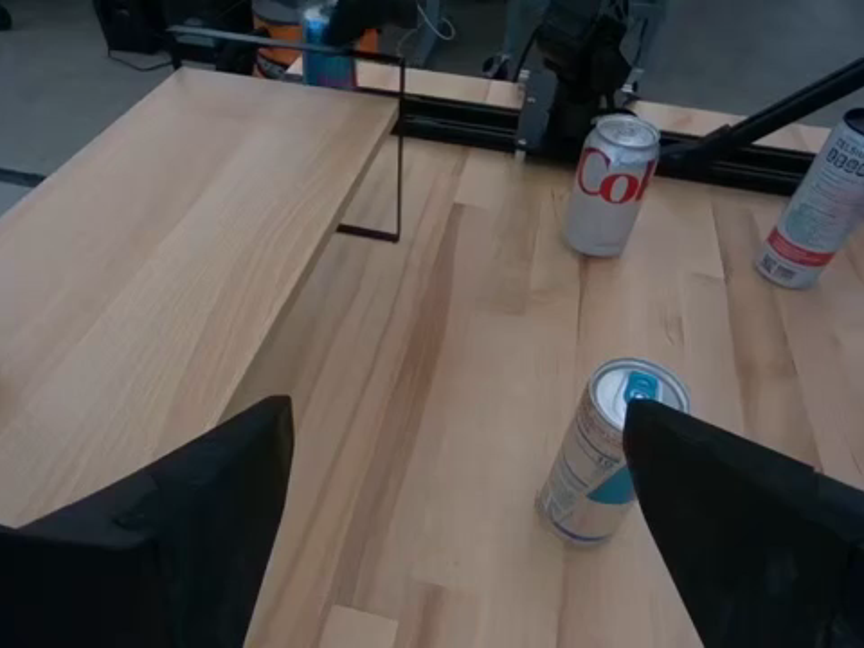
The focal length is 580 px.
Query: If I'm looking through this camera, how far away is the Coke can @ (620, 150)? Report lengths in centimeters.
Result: 49.0 cm
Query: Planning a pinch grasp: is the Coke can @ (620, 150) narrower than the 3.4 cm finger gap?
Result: no
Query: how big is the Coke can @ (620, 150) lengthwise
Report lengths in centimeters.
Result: 12.8 cm
